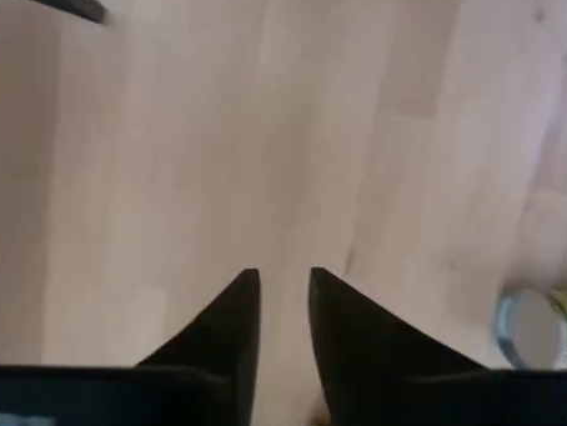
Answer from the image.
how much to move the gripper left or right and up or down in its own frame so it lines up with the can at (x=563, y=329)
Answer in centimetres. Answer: right 22.0 / down 12.2
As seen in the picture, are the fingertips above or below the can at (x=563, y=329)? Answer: above
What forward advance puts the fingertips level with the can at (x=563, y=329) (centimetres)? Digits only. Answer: 14.7
